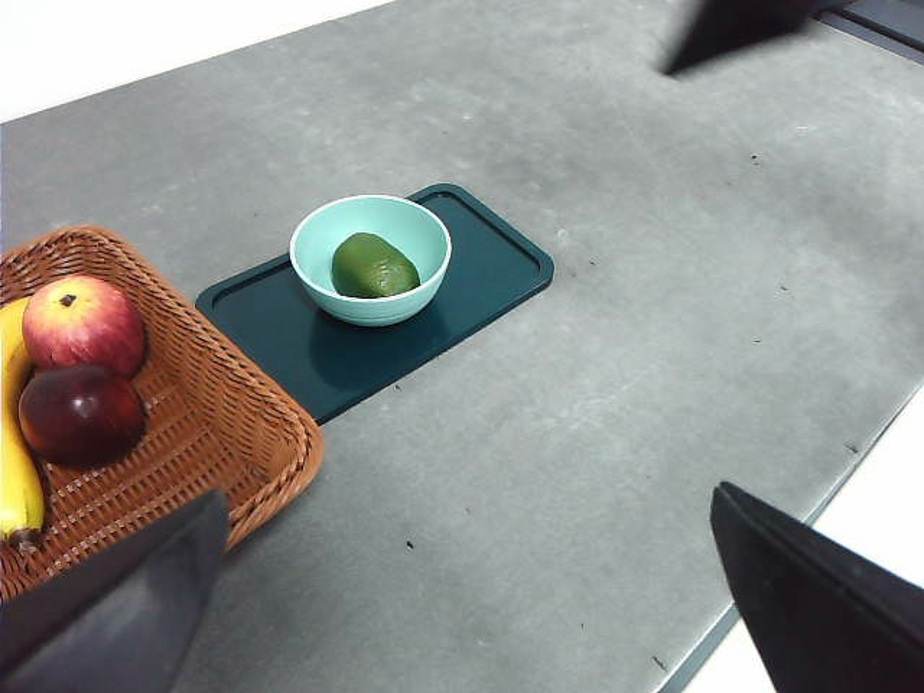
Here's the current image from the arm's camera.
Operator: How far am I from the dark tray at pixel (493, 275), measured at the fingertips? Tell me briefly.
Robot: It measures 442 mm.
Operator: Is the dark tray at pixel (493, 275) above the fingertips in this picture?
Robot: Yes.
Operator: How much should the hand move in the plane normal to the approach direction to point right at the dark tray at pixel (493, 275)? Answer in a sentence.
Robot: It's 16 mm right and 66 mm down in the gripper's frame.
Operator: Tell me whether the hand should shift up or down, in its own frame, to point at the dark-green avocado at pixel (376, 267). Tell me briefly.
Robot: The gripper should go down.
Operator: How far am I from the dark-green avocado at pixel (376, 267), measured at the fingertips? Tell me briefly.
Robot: It measures 382 mm.
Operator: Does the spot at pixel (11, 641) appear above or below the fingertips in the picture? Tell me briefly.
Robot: The spot at pixel (11, 641) appears below the fingertips in the picture.
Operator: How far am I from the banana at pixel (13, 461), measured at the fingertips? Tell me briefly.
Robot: It measures 375 mm.
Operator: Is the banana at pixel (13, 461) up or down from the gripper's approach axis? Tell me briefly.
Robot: You'd move down.
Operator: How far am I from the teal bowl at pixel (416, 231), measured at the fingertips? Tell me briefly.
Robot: It measures 417 mm.
